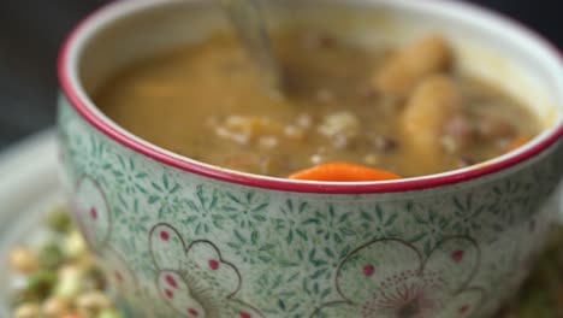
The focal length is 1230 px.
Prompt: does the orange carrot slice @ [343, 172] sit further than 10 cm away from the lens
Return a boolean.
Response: True

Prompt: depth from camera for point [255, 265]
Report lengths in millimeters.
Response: 282 mm

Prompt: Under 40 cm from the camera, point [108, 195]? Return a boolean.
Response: True

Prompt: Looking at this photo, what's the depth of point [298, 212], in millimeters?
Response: 275 mm

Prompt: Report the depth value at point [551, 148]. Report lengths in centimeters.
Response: 30 cm

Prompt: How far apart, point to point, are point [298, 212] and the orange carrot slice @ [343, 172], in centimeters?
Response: 2 cm

